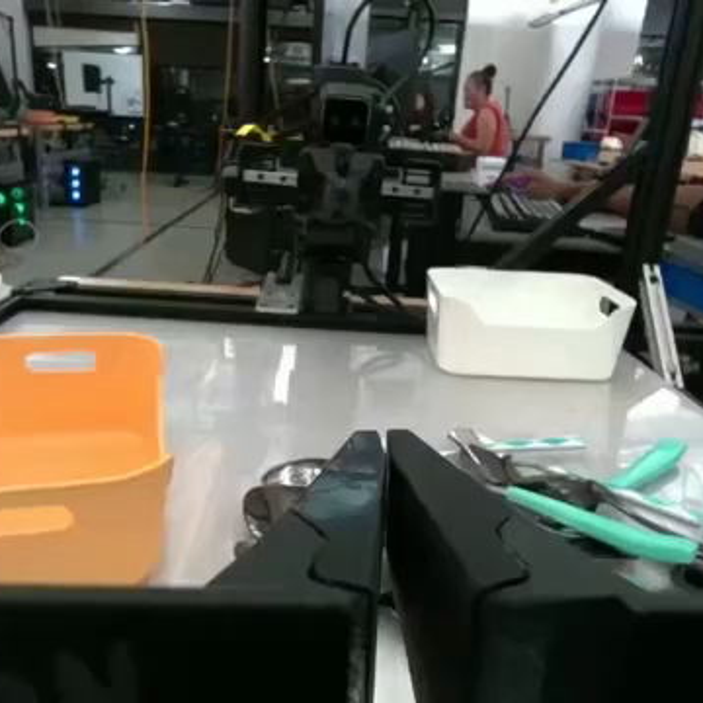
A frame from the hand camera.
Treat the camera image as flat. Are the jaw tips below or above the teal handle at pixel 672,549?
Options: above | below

above

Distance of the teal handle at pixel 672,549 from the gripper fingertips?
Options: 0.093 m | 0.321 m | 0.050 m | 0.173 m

0.321 m

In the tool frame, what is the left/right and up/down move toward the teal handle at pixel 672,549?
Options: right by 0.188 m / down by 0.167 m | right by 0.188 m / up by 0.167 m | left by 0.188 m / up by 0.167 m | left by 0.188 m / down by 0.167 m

right by 0.188 m / down by 0.167 m

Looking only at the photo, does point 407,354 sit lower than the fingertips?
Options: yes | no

no

